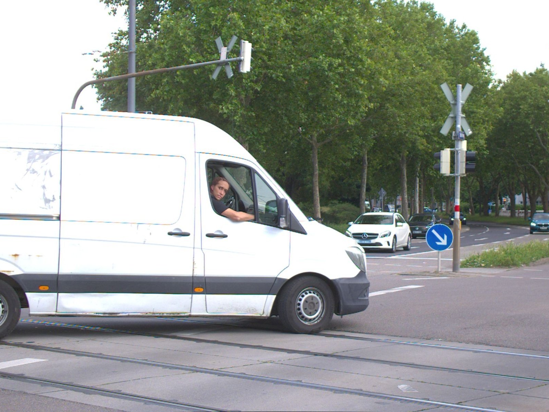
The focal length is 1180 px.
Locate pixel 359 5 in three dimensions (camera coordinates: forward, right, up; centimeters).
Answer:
(4924, 355, 834)

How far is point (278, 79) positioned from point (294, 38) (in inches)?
194

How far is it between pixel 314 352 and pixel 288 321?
144 cm

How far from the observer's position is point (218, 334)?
13677 mm

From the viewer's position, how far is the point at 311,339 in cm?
1339

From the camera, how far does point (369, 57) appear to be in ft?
153

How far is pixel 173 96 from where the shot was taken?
1794 inches

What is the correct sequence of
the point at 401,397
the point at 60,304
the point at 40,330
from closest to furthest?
the point at 401,397 < the point at 60,304 < the point at 40,330

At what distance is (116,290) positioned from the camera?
42.8ft

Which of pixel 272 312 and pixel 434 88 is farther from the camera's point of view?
pixel 434 88

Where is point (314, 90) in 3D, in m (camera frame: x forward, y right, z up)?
(51.39, 1.74, 5.01)

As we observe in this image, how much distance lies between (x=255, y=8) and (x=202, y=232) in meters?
32.5

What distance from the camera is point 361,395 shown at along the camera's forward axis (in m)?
9.47

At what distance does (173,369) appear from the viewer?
35.2 ft

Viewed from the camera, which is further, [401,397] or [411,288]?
[411,288]

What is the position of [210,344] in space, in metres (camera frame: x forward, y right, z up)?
(12.77, -0.69, -1.50)

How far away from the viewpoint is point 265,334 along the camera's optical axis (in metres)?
13.7

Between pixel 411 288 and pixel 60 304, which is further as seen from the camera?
pixel 411 288

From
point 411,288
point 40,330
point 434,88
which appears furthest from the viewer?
point 434,88

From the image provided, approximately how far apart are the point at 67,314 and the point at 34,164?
168cm

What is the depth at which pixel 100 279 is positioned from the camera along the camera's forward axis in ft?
42.5

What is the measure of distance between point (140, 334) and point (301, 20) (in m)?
36.1

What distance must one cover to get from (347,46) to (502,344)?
34.5 metres
